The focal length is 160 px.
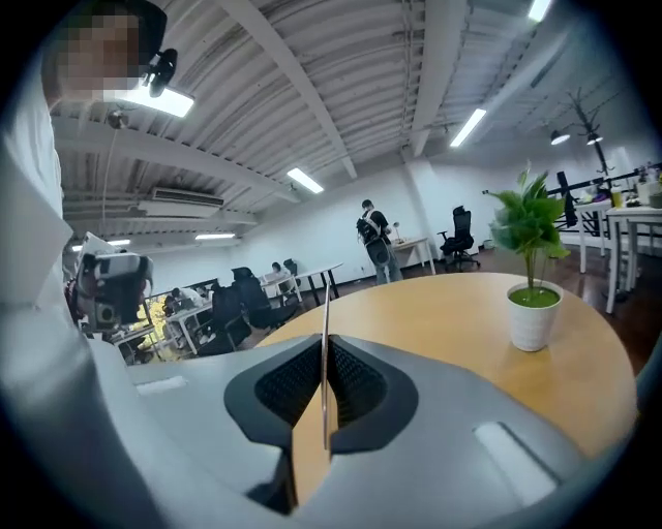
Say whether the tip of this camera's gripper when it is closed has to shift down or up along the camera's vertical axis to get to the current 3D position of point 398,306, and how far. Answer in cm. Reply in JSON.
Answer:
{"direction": "down", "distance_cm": 13.5}

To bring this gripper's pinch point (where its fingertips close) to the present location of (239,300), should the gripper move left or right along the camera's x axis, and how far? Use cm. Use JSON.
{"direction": "left", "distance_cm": 111.2}

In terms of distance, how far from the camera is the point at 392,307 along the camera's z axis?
1.930 ft

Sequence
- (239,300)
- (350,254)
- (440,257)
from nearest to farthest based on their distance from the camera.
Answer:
(239,300)
(440,257)
(350,254)

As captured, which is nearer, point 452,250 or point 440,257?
point 452,250

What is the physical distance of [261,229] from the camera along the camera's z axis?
5074 mm

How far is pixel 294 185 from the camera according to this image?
4.029 metres

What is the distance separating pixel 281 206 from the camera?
186.29 inches

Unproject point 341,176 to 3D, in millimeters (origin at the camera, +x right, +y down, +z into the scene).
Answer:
(310, -2330, 4050)

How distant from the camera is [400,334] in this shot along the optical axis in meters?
0.402

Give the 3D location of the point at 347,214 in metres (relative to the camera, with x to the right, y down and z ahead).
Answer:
(0.446, -1.238, 4.169)

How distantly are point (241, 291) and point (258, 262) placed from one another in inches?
146.04

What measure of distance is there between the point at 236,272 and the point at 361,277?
3.172 m

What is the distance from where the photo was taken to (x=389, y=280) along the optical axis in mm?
2761

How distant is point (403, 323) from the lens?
0.450 metres

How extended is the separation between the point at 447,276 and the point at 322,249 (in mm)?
3945

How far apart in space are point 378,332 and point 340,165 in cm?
421.3

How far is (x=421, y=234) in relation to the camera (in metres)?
3.646

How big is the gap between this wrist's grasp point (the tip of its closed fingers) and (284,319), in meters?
1.969

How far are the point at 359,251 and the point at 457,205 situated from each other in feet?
9.615

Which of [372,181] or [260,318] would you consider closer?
[260,318]

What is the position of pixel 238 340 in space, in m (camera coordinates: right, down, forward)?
(-0.986, 0.868, 1.416)

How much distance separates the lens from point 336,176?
408.8cm

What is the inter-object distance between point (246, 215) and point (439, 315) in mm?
5467

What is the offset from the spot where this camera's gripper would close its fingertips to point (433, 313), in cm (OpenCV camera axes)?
(34.2, 12.3, 33.2)

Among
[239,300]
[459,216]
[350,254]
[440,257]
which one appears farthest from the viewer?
[350,254]

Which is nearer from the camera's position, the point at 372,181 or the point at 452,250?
the point at 452,250
